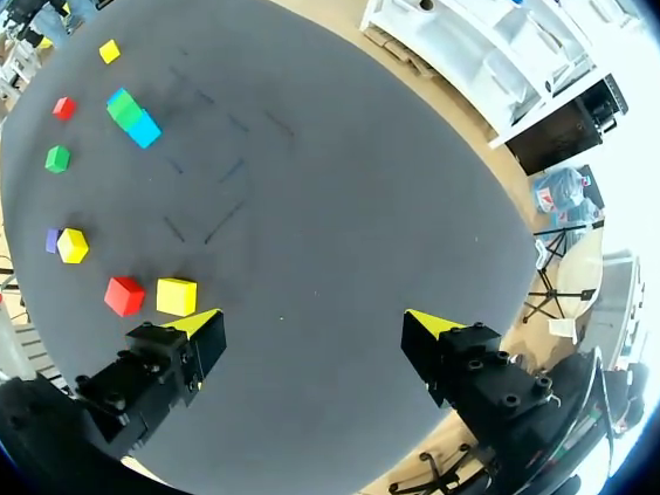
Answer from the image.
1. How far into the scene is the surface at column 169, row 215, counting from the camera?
21.8 cm.
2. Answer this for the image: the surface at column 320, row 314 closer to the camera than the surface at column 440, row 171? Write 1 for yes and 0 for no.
1
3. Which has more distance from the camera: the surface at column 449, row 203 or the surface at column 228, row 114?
The surface at column 449, row 203.
